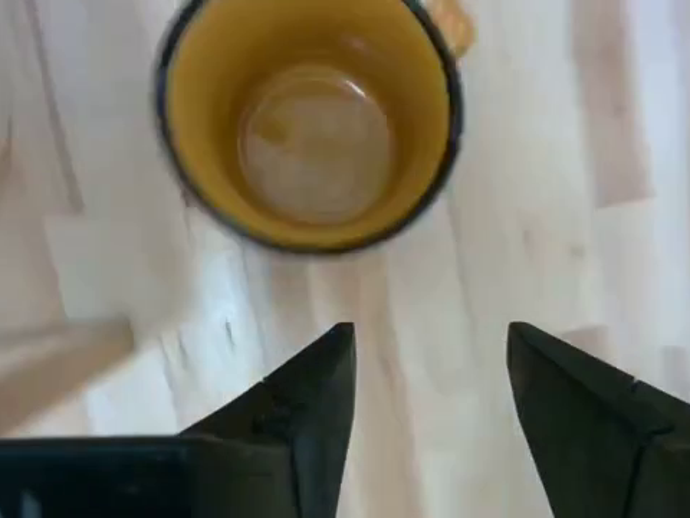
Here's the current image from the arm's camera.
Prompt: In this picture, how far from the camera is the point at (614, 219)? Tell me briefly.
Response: Seen from the camera, the point at (614, 219) lies at a depth of 28cm.

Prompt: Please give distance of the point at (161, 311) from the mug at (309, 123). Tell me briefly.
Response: As the crow flies, the point at (161, 311) to the mug at (309, 123) is 14cm.

